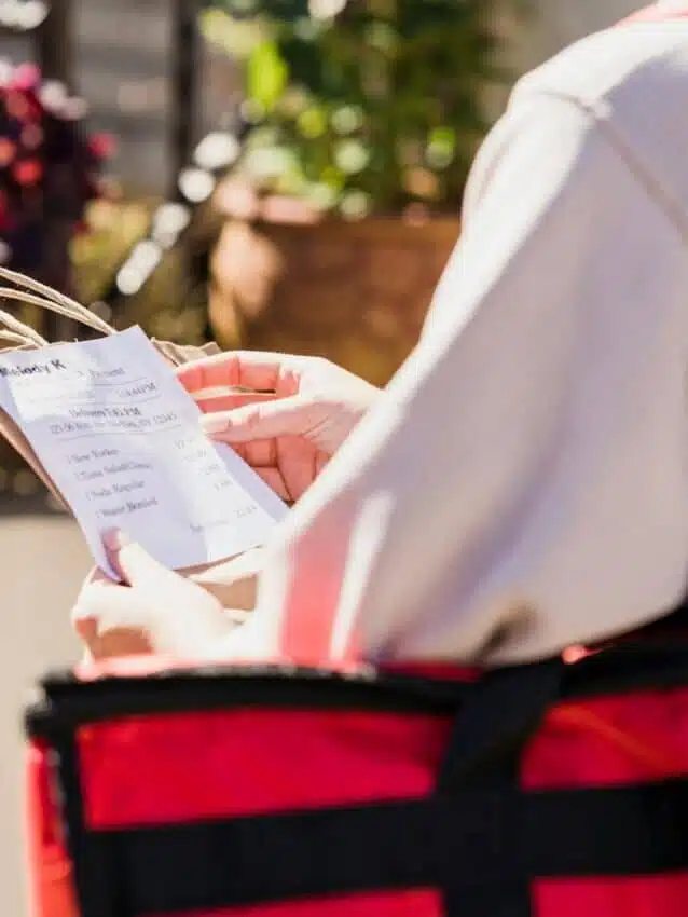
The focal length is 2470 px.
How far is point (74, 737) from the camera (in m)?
2.078
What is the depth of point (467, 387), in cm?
206.8
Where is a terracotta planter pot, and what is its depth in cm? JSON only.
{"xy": [329, 287], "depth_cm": 440.5}
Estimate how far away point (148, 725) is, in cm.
208.1
